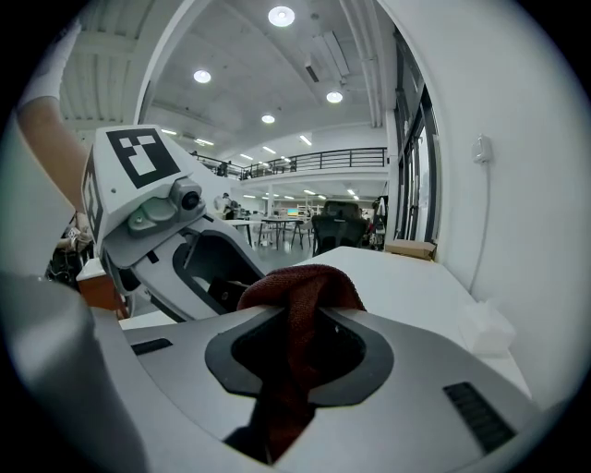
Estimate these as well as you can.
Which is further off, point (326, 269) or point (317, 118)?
Point (317, 118).
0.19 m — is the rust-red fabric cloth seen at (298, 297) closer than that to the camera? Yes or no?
Yes.
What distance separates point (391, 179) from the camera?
3.66 m.
